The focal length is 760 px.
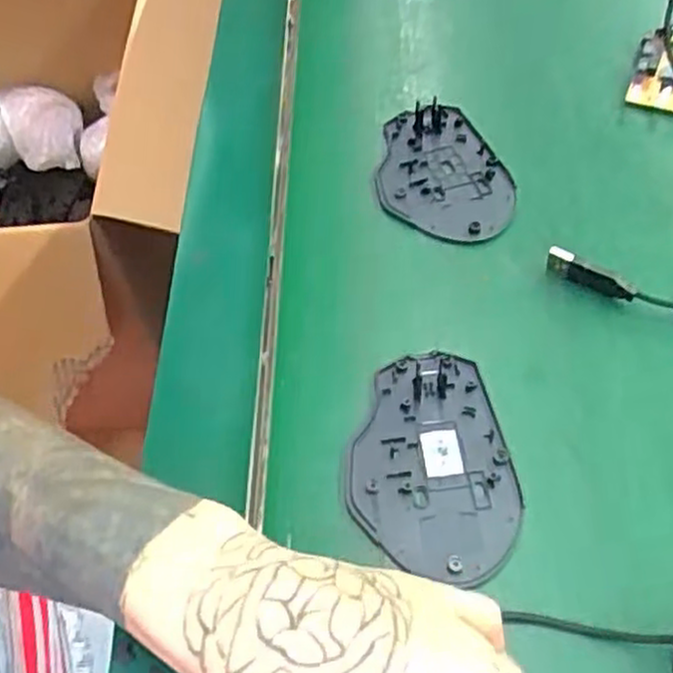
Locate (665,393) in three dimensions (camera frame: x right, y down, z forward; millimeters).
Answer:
(156, 27, 358)

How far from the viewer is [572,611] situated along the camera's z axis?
300mm

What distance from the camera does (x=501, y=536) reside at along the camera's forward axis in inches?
12.59

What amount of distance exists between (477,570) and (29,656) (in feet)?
0.94

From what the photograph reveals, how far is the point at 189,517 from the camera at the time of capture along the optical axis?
0.27 m

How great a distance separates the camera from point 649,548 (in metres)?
0.31

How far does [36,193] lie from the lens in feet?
3.15

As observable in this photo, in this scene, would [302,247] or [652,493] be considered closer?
[652,493]

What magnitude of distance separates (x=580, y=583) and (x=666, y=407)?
100 mm

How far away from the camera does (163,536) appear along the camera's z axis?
26.0 centimetres

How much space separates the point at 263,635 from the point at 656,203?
33.4 cm

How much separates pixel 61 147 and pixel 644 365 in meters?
0.71

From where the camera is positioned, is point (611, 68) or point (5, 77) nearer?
point (611, 68)

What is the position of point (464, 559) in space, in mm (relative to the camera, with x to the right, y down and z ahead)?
(53, 93, 314)

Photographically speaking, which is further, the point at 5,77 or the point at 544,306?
the point at 5,77

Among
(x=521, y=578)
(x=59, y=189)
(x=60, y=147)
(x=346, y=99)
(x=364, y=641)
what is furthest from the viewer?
(x=59, y=189)

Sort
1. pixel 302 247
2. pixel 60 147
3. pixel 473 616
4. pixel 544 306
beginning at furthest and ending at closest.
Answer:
pixel 60 147, pixel 302 247, pixel 544 306, pixel 473 616

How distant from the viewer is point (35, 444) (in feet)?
0.98

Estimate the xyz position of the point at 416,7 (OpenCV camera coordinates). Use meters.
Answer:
(0.058, -0.240, 0.556)

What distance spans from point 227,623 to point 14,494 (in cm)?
9.8

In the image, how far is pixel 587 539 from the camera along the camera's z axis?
31.8cm

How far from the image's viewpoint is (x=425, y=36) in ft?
1.75

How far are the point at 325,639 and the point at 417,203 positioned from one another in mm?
267
